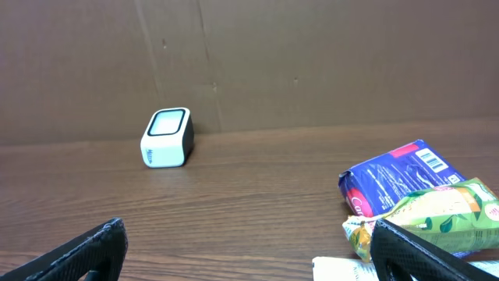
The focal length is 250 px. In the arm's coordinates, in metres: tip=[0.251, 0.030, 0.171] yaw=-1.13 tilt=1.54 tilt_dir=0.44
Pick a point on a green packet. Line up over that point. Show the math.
Green packet: pixel (447, 213)
Going straight down, the gripper lands: below the image
Gap right in the image ≈ 0.164 m
Gap up in the image ≈ 0.099 m
Image right, in the arm's axes = (cos(yaw), sin(yaw)) = (cos(-1.13), sin(-1.13)) = (0.427, -0.904)
Image up, in the arm's axes = (-sin(yaw), cos(yaw)) = (0.904, 0.427)
Move = gap right × image right + gap up × image up = 0.164 × (0.427, -0.904) + 0.099 × (0.904, 0.427) = (0.160, -0.106) m
New position = tip + move = (0.251, 0.030) + (0.160, -0.106) = (0.411, -0.076) m
Length of the move = √(0.160² + (-0.106)²) = 0.192 m
Lined up before the move (within 0.02 m)? 0.192 ≥ 0.02, so no
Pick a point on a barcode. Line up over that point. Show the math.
Barcode: pixel (437, 165)
Going straight down, the gripper lands: below the image
Gap right in the image ≈ 0.213 m
Gap up in the image ≈ 0.185 m
Image right, in the arm's axes = (cos(yaw), sin(yaw)) = (cos(-1.13), sin(-1.13)) = (0.427, -0.904)
Image up, in the arm's axes = (-sin(yaw), cos(yaw)) = (0.904, 0.427)
Move = gap right × image right + gap up × image up = 0.213 × (0.427, -0.904) + 0.185 × (0.904, 0.427) = (0.258, -0.114) m
New position = tip + move = (0.251, 0.030) + (0.258, -0.114) = (0.509, -0.084) m
Length of the move = √(0.258² + (-0.114)²) = 0.282 m
Lined up before the move (within 0.02 m)? 0.282 ≥ 0.02, so no
